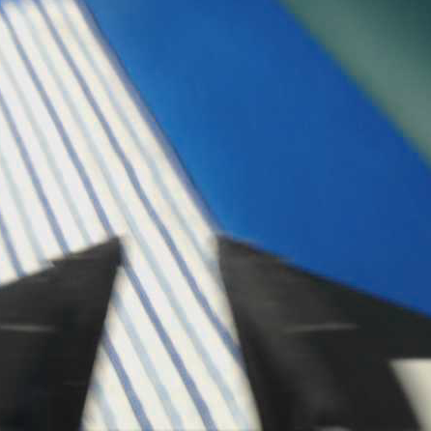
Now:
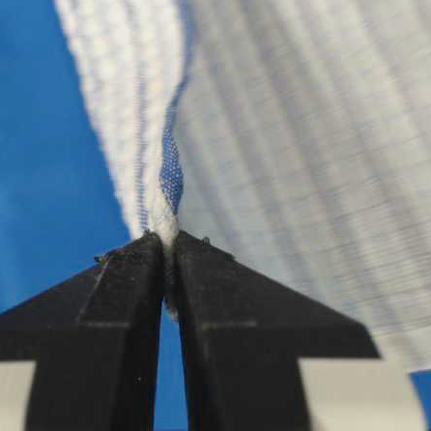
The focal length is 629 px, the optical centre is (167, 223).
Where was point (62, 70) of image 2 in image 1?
out of view
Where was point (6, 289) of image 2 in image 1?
out of view
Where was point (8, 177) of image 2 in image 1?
out of view
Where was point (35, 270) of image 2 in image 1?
out of view
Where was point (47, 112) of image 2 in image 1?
out of view
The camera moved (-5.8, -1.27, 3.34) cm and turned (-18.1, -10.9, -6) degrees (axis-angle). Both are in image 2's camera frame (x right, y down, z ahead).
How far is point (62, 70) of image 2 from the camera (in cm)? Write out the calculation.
In image 1: out of view, so can't triangulate
Depth by eye ≈ 32.6 cm
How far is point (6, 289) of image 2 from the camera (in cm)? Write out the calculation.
In image 1: out of view, so can't triangulate
Depth by eye ≈ 29.7 cm
